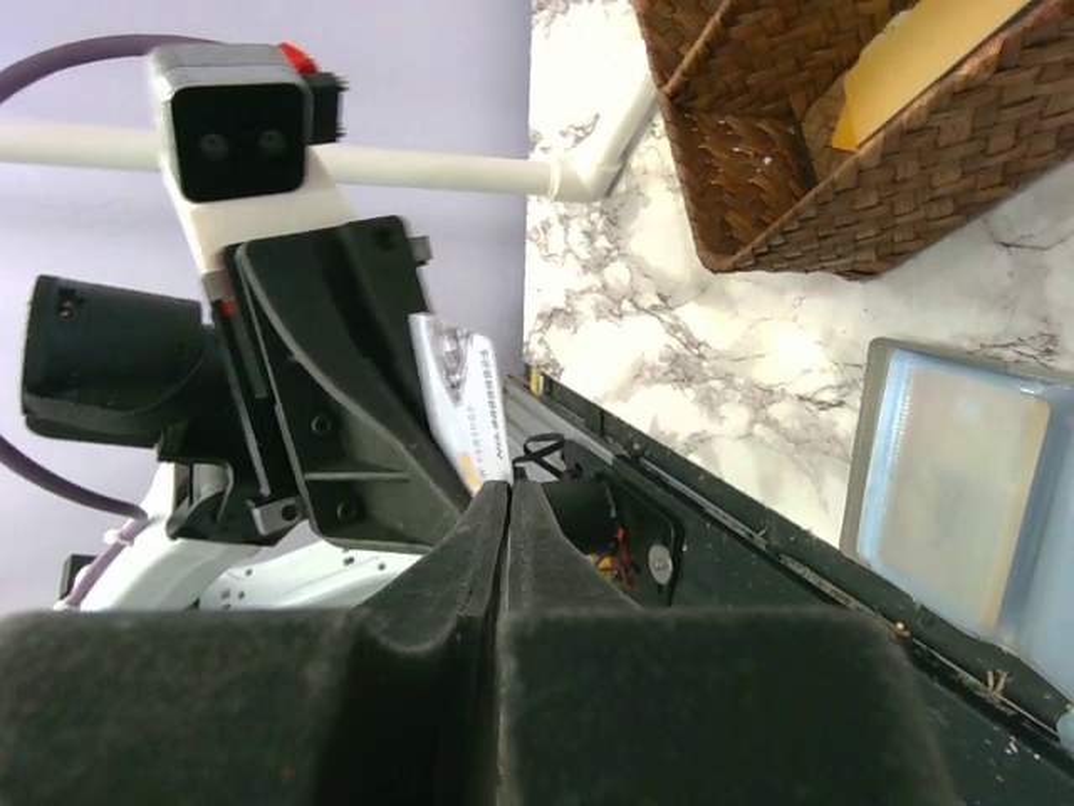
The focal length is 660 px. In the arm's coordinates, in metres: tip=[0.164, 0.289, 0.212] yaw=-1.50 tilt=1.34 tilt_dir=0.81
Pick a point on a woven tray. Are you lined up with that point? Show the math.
Woven tray: pixel (747, 71)
Going straight down, the gripper lands at: (1062, 448)
Offset right in the picture ≈ -0.104 m
Offset up in the picture ≈ 0.155 m
Picture right, in the arm's axes = (cos(yaw), sin(yaw)) = (cos(-1.50), sin(-1.50)) = (0.071, -0.997)
Picture up, in the arm's axes = (-sin(yaw), cos(yaw)) = (0.997, 0.071)
Move = offset right × picture right + offset up × picture up = -0.104 × (0.071, -0.997) + 0.155 × (0.997, 0.071) = (0.147, 0.115) m
Target = tip + move = (0.164, 0.289) + (0.147, 0.115) = (0.311, 0.404) m
Distance to move = √(0.147² + 0.115²) = 0.187 m
Lined up (within 0.02 m)? 0.187 ≥ 0.02, so no
